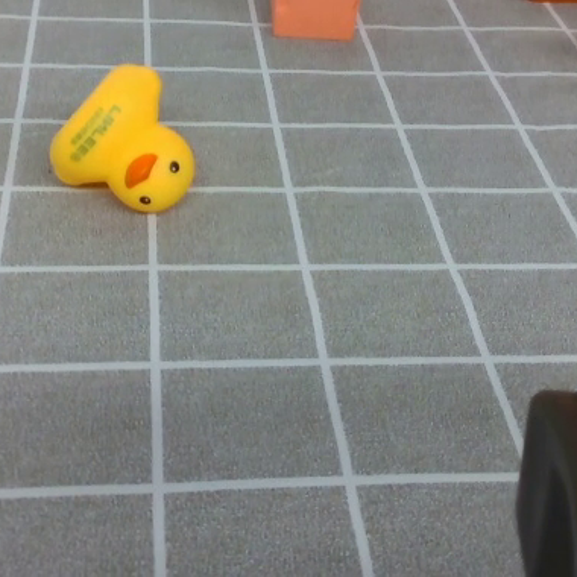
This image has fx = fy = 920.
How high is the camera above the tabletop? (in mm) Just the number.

204

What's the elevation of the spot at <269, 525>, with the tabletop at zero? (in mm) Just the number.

0

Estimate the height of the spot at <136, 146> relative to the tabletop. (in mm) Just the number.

30

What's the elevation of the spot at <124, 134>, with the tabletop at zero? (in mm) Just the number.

34

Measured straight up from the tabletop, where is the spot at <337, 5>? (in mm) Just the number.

18

